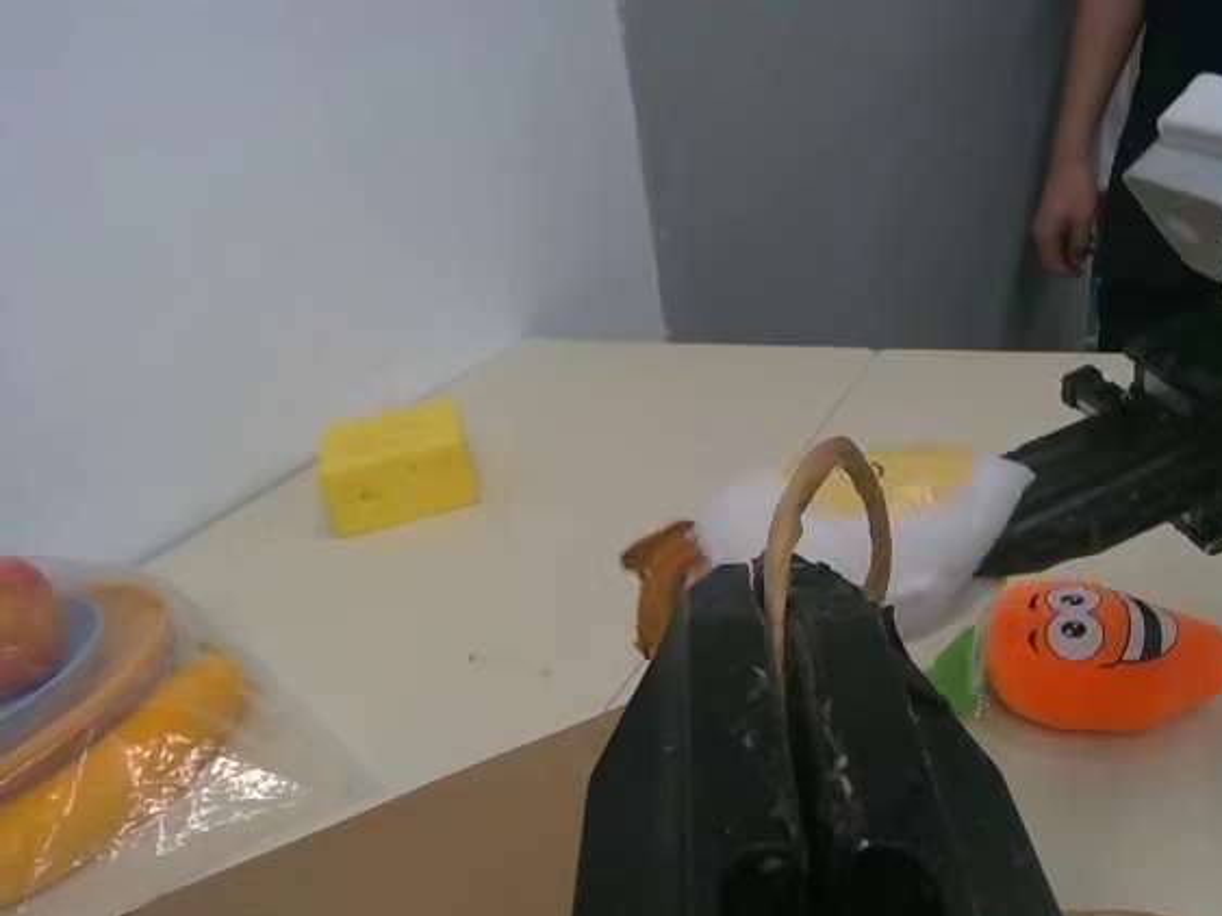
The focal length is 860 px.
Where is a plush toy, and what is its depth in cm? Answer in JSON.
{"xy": [1082, 656], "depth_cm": 33.2}
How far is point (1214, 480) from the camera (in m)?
0.20
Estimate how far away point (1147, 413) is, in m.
0.21
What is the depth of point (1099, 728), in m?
0.34
